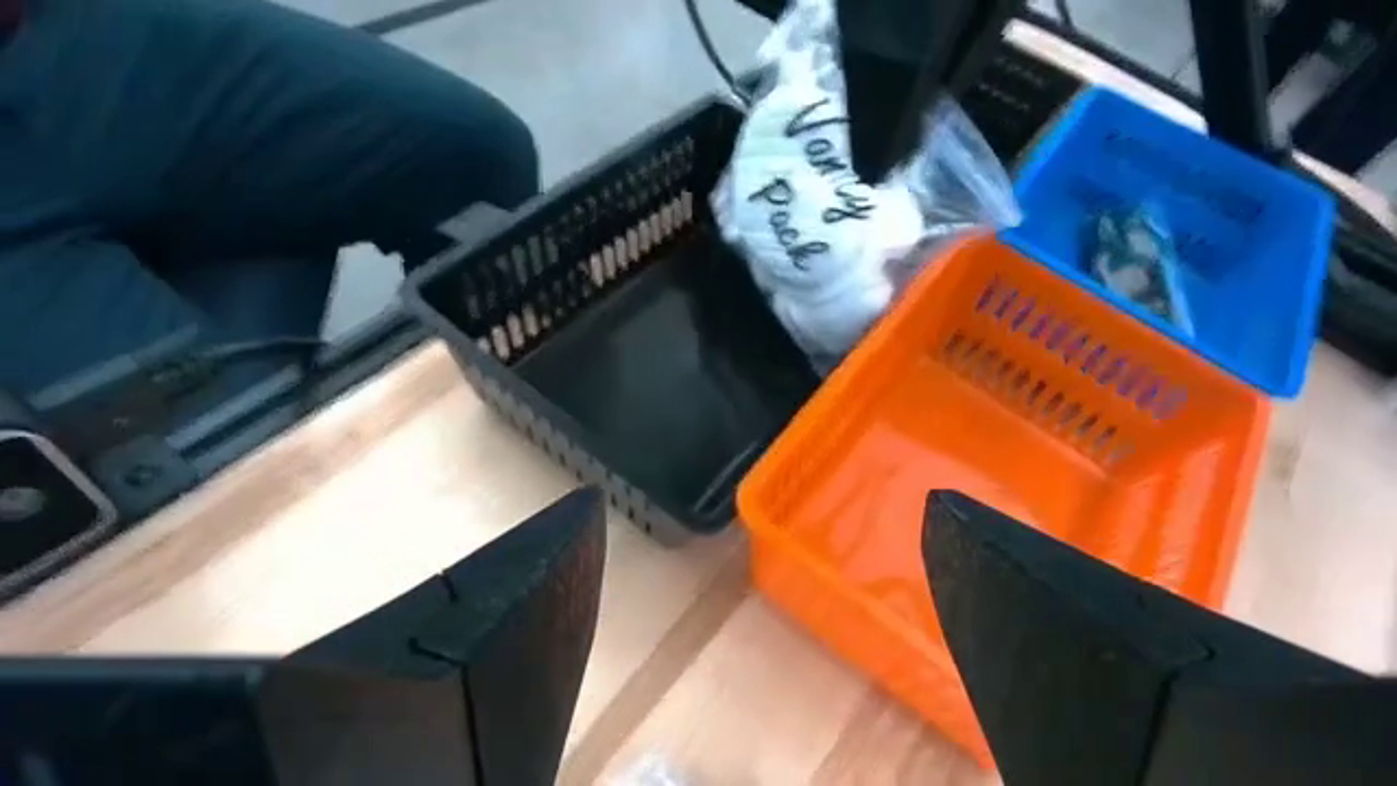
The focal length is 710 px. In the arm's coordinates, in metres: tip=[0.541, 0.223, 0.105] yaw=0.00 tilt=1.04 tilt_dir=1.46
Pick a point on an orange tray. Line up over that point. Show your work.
Orange tray: at (1027, 437)
Where the gripper would land: (668, 703)
Gap right in the image ≈ 0.133 m
Gap up in the image ≈ 0.099 m
Image right, in the arm's axes = (cos(yaw), sin(yaw)) = (cos(0.00), sin(0.00)) = (1.000, 0.000)
Image up, in the arm's axes = (-sin(yaw), cos(yaw)) = (0.000, 1.000)
Move = gap right × image right + gap up × image up = 0.133 × (1.000, 0.000) + 0.099 × (0.000, 1.000) = (0.133, 0.099) m
New position = tip + move = (0.541, 0.223) + (0.133, 0.099) = (0.674, 0.322) m
Length of the move = √(0.133² + 0.099²) = 0.166 m
Already lined up (within 0.02 m)? 0.166 ≥ 0.02, so no
